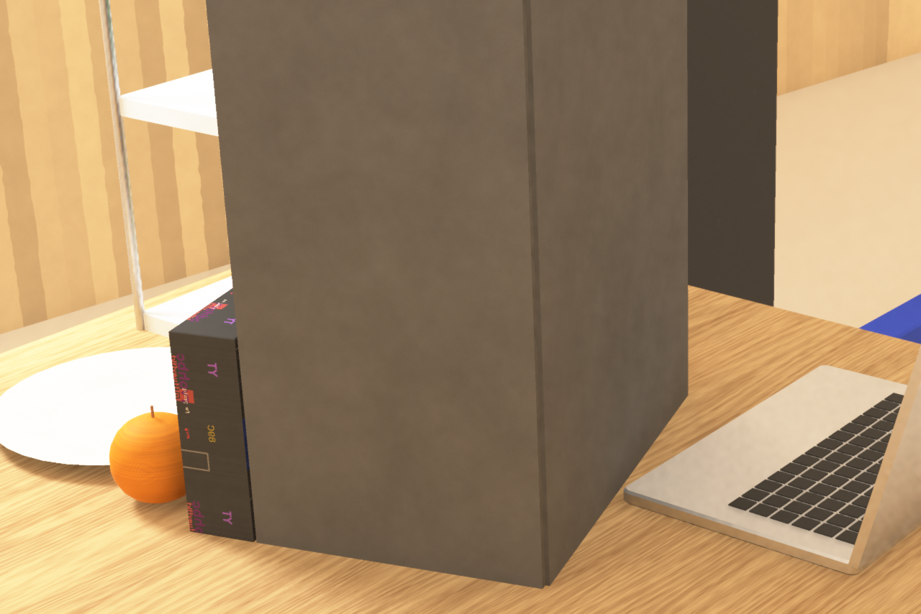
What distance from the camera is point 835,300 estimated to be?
4.233 metres

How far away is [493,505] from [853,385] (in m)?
0.448

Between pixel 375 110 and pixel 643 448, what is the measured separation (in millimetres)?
437

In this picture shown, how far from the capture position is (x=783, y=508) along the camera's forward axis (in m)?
1.484

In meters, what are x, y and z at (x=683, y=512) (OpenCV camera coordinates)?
(0.174, 0.160, 1.493)

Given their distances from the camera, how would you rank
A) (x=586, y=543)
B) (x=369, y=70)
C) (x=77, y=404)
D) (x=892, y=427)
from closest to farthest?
1. (x=369, y=70)
2. (x=586, y=543)
3. (x=892, y=427)
4. (x=77, y=404)

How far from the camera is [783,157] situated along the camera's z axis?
5.257 metres

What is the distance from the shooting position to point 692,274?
3453 mm

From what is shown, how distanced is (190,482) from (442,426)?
0.232 metres

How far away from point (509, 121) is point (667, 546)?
0.375m

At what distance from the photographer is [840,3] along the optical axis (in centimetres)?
595.3

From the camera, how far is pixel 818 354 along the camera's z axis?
5.902 feet

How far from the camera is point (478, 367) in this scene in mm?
1364

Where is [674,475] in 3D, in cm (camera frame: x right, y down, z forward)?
(17.3, 13.6, 154.8)

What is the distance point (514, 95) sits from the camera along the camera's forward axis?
1.279m

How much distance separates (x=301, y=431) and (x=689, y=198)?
2042 mm

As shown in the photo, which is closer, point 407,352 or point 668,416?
point 407,352

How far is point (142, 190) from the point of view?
14.529 feet

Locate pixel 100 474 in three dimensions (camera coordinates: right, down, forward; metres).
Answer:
(-0.306, 0.143, 1.626)

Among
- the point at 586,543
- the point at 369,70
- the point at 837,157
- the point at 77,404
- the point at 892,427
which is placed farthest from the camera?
the point at 837,157

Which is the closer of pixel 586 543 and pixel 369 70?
pixel 369 70

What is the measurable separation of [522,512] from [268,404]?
0.212 meters

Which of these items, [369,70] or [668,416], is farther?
[668,416]
